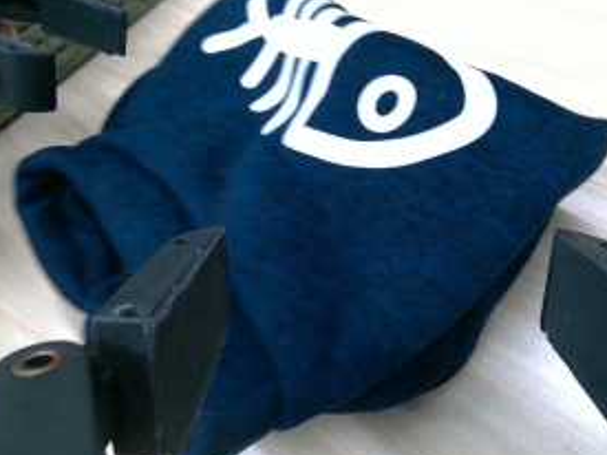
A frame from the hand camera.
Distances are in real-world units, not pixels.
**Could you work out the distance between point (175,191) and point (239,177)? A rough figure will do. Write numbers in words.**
One inch.

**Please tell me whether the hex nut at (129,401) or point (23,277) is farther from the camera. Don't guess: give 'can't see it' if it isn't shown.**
can't see it

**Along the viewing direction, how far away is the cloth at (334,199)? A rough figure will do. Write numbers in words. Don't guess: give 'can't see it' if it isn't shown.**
Six inches.

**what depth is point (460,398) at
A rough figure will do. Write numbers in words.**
Six inches.

